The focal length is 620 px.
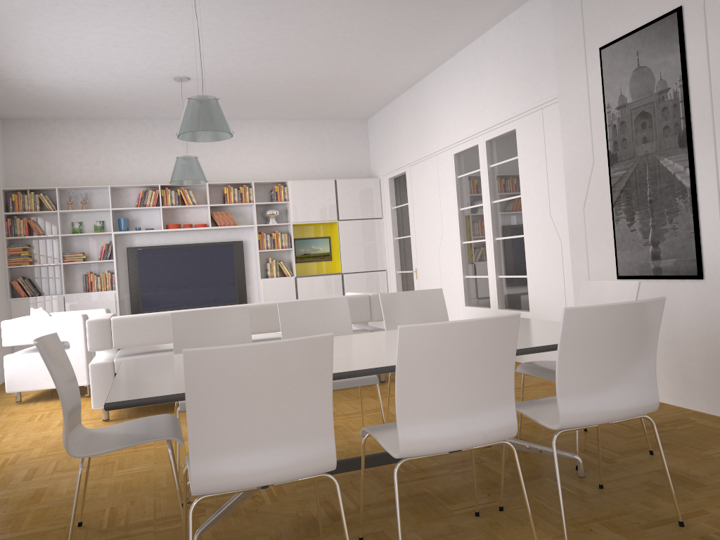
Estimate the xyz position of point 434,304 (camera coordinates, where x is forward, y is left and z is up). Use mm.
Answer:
(4348, -517, -329)

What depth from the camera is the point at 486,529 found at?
260 cm

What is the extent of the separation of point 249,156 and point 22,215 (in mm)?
3286

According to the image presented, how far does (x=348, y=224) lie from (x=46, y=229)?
433 cm

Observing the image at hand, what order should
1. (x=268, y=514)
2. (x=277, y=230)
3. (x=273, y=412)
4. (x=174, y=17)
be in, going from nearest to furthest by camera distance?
(x=273, y=412)
(x=268, y=514)
(x=174, y=17)
(x=277, y=230)

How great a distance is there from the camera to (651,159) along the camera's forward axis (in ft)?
14.3

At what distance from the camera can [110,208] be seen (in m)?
8.69

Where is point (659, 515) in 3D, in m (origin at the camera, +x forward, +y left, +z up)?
(2.61, -1.26, -1.08)

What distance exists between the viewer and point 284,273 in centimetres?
957

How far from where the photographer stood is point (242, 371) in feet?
6.31

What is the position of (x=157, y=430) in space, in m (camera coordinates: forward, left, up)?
(2.74, 0.89, -0.76)

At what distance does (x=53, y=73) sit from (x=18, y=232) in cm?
252

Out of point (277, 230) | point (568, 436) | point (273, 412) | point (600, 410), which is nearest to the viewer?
point (273, 412)

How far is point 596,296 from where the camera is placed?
373cm

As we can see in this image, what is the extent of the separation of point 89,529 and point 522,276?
464 cm

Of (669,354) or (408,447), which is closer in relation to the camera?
(408,447)

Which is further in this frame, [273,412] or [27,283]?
[27,283]

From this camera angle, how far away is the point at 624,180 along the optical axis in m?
4.62

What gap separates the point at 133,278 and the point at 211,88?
297cm

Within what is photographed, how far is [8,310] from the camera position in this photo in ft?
26.8

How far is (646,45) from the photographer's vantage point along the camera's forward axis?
4324 millimetres

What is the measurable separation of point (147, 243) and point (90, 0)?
174 inches

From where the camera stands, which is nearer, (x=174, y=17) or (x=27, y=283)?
(x=174, y=17)
